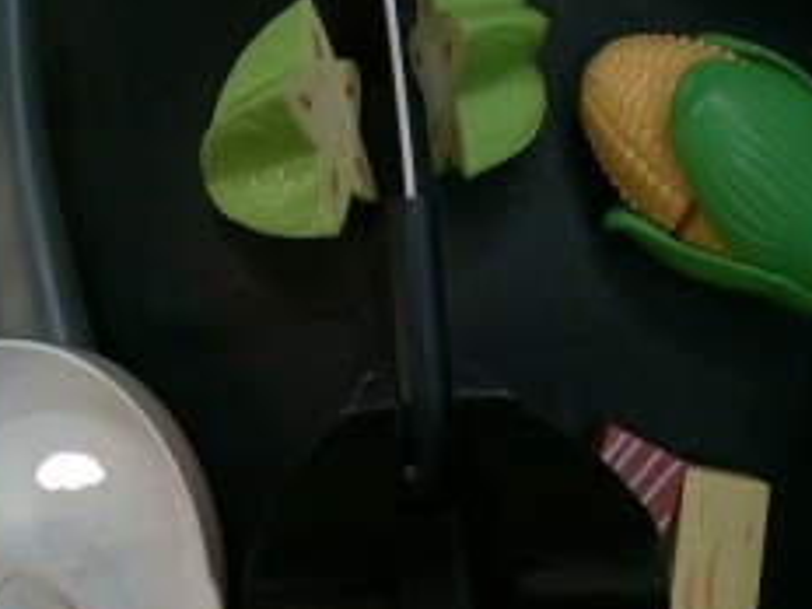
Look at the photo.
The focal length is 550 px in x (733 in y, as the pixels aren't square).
(1) right or left: where does the white pan at column 78, row 509 have to go to get to the halved green vegetable at column 281, row 152?
Solution: Right.
(2) To bring the white pan at column 78, row 509 over to the halved green vegetable at column 281, row 152, does the robot need to move it down or up in the image?
Solution: Up.
(3) Quick one: the halved green vegetable at column 281, row 152 wider than 10 cm?
Solution: No.
